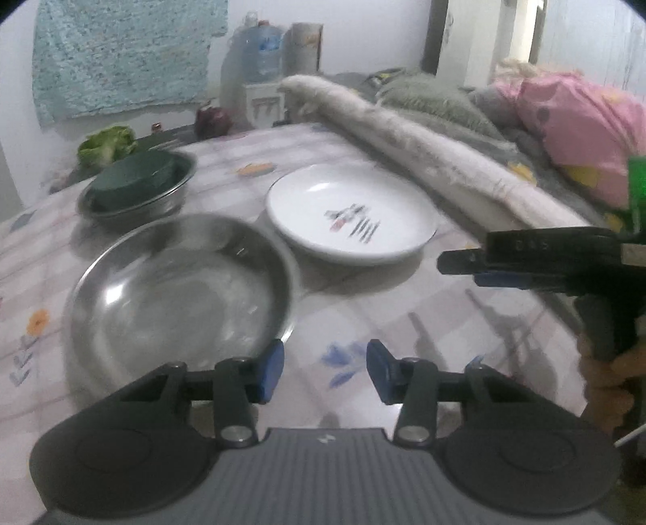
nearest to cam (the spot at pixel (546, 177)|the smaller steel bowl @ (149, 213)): The smaller steel bowl @ (149, 213)
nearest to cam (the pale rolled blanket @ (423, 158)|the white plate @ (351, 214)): The white plate
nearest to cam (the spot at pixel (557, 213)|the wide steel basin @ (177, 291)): The wide steel basin @ (177, 291)
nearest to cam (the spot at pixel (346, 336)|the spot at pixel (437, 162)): The spot at pixel (346, 336)
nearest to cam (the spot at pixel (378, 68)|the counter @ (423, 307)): The counter @ (423, 307)
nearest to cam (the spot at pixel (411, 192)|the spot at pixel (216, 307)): The spot at pixel (216, 307)
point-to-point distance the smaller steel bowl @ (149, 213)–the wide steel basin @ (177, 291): 5in
